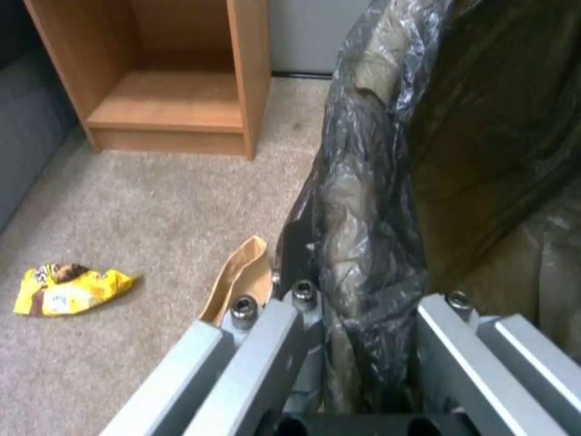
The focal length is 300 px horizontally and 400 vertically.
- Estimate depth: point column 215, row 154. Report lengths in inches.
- approximately 27.5 in
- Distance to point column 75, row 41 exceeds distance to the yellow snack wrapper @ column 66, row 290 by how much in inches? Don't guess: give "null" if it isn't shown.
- approximately 6.1 in
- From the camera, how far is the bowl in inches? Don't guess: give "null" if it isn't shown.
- null
